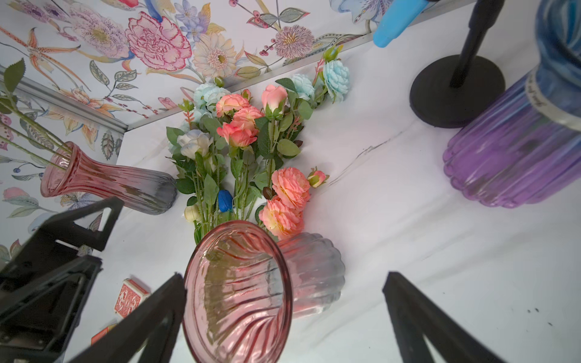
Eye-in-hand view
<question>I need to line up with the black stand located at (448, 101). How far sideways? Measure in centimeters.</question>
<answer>right by 24.2 cm</answer>
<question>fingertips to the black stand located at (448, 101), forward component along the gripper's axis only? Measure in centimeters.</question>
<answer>25.3 cm</answer>
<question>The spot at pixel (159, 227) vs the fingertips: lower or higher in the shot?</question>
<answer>higher</answer>
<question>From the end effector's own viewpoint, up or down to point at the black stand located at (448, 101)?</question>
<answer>up</answer>
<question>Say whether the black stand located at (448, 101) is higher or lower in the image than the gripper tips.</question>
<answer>higher</answer>
